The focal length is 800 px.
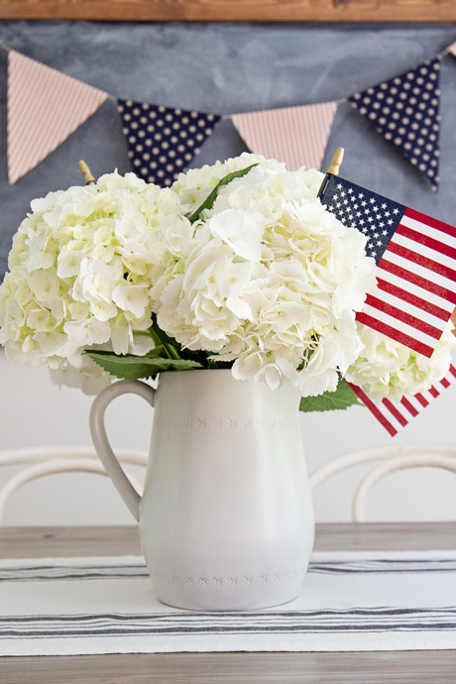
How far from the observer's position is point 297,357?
2.00 ft

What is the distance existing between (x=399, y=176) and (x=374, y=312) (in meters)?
1.35

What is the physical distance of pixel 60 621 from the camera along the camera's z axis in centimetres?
65

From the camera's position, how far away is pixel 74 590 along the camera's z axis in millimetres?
766

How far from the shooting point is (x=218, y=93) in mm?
1945

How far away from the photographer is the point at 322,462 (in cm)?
194

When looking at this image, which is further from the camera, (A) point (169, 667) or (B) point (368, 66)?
(B) point (368, 66)

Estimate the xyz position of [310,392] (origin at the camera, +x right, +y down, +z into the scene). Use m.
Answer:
(0.06, 0.04, 0.62)

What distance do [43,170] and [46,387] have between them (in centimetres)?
52

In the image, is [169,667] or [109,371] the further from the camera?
[109,371]

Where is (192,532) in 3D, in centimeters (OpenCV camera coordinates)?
(-3, 16, 67)

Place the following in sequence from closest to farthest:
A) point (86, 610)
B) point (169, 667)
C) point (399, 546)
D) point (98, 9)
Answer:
point (169, 667)
point (86, 610)
point (399, 546)
point (98, 9)

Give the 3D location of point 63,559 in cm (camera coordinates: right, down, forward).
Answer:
(-19, 25, 92)

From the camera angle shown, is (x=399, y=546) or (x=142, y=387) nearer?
(x=142, y=387)

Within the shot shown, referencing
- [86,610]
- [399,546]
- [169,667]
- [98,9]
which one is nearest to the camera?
[169,667]

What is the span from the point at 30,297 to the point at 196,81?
55.9 inches

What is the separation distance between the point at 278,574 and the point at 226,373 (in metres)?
0.18

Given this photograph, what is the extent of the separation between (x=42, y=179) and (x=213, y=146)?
422 millimetres

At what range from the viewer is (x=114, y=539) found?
1075 millimetres

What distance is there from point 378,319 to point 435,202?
1.37 metres

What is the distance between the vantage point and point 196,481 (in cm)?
67

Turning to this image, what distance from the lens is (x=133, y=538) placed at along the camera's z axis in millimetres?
1088

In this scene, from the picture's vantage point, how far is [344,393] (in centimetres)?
74
